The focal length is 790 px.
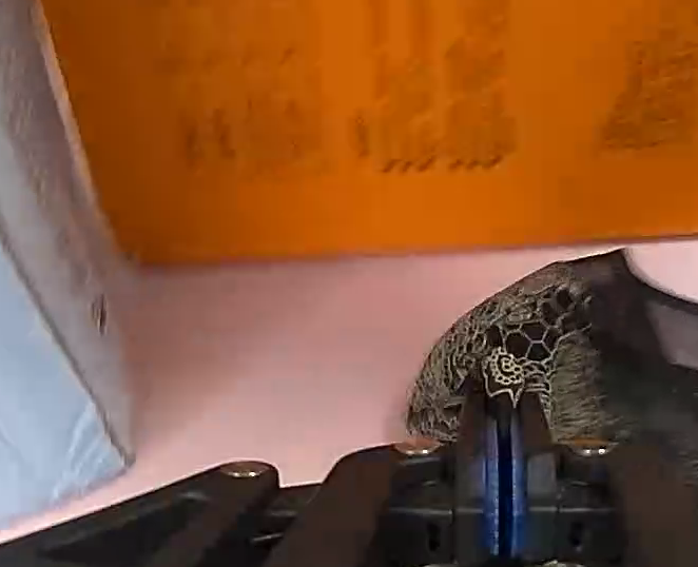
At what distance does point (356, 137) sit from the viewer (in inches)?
7.04

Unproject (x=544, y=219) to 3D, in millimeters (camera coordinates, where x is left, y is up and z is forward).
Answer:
(-49, 16, 195)

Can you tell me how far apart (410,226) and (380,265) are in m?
0.01

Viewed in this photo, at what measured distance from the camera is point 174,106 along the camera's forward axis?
17.8 centimetres

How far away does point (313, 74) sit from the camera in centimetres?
16.7

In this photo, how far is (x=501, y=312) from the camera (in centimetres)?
18.7

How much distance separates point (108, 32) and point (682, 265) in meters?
0.15

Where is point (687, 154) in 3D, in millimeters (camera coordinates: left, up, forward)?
(-82, 31, 178)

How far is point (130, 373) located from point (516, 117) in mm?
112

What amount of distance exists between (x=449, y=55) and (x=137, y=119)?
0.07m

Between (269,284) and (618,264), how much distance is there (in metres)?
0.09

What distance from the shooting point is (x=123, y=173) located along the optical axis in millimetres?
193

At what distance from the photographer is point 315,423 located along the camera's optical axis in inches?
6.88

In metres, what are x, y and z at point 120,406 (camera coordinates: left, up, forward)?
(0.054, -0.029, 0.178)

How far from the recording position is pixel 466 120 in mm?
173

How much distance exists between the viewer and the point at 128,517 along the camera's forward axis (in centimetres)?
8.6

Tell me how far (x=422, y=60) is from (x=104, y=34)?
72mm

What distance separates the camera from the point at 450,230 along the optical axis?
0.20 metres
